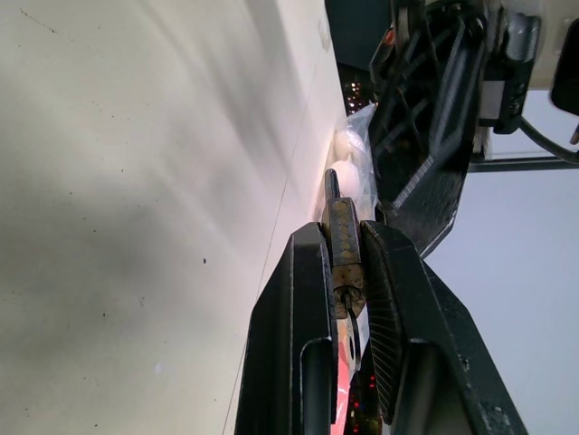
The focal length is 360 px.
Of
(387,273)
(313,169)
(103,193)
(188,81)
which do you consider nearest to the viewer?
(387,273)

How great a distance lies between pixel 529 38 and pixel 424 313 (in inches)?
4.39

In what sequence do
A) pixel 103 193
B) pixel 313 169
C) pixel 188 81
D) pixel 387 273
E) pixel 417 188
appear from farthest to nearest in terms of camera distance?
1. pixel 313 169
2. pixel 188 81
3. pixel 103 193
4. pixel 417 188
5. pixel 387 273

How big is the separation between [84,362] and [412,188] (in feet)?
0.42

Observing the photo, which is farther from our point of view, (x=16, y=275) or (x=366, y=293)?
(x=16, y=275)

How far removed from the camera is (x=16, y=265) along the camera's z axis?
0.11 m

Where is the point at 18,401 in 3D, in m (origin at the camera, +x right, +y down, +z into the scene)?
(-0.082, 0.057, 0.108)

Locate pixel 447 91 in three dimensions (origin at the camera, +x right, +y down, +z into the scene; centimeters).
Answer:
(4.6, -3.5, 9.9)

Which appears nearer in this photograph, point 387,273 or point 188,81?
point 387,273

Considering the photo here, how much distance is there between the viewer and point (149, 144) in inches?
6.46

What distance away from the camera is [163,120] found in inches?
6.89

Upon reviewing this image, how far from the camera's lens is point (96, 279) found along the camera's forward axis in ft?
0.45

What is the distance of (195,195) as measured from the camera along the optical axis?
201 millimetres

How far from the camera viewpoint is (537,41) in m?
0.12

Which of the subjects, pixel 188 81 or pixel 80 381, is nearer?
pixel 80 381

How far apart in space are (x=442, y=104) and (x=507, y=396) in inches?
2.90

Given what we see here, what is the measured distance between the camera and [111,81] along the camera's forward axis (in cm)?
14.5

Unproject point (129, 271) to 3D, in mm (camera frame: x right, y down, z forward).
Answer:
(-66, 23, 152)

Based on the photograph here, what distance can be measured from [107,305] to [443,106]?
13.8 centimetres

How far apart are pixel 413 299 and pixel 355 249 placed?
2.5 cm

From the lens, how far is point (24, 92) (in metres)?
0.11

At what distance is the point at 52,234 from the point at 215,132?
0.409 feet

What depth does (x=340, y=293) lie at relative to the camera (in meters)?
0.08
